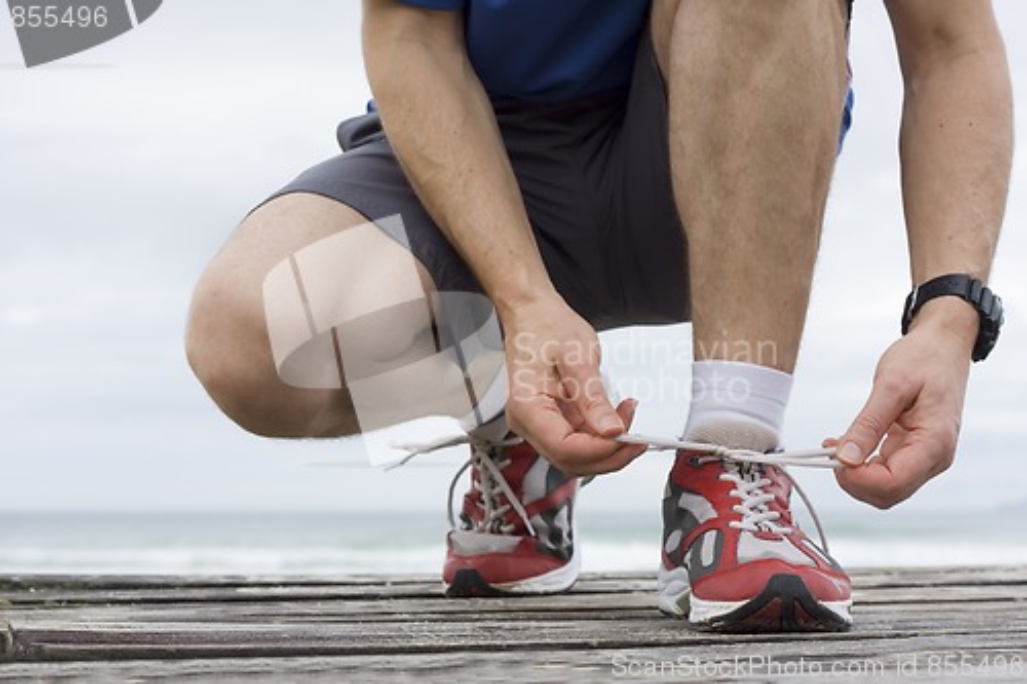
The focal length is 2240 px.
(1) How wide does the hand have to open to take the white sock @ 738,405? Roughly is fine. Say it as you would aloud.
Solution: Seven centimetres.
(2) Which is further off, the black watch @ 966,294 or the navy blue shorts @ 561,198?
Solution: The navy blue shorts.
